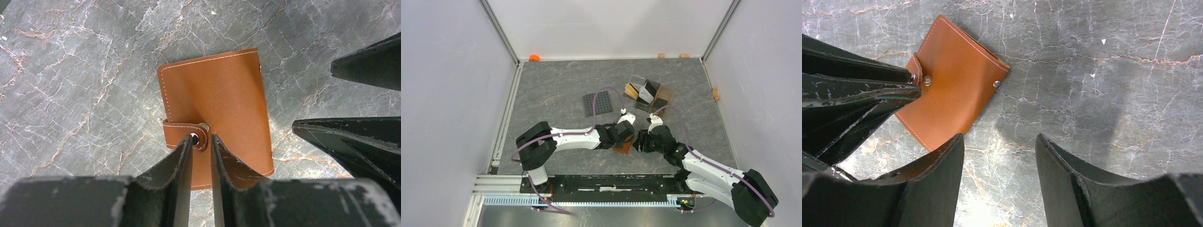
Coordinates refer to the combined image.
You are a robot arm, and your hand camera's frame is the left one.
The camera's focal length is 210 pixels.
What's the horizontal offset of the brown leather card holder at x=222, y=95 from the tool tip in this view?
right 16 millimetres
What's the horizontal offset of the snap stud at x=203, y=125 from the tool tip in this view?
right 2 millimetres
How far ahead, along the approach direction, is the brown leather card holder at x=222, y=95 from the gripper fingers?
28 millimetres
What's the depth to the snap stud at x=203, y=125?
156 millimetres
